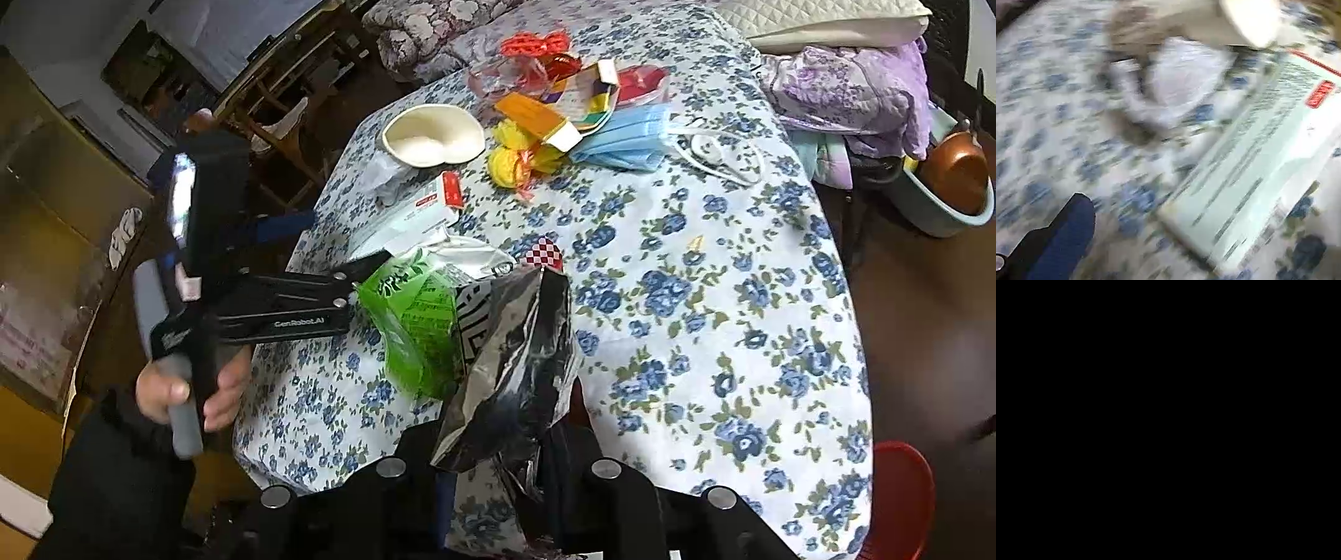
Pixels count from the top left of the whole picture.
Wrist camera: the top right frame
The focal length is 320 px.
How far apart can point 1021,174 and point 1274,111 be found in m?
0.177

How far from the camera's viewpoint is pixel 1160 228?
0.159 metres

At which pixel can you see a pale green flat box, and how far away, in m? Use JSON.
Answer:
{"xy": [1264, 167], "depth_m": 0.129}

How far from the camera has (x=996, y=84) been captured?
10.94 inches

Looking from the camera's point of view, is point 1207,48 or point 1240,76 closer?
point 1207,48

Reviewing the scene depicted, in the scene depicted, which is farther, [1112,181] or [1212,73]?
[1112,181]

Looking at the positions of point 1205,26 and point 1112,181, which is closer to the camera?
point 1205,26

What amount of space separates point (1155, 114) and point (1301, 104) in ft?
0.210

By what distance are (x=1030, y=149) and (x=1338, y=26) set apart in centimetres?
22.3

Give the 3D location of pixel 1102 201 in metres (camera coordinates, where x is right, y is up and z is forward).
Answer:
(-0.038, -0.035, 0.179)

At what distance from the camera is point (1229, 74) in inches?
7.10

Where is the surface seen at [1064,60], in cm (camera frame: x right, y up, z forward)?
(-8.6, 6.2, 24.9)

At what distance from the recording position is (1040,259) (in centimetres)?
7.8

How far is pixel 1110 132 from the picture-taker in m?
0.197

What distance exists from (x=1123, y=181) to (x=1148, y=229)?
32 mm

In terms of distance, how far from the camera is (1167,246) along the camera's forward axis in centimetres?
15.4

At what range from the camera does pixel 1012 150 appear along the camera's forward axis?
0.754ft

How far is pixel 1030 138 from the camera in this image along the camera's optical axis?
0.743ft

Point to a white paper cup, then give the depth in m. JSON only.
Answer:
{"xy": [1233, 4], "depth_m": 0.117}
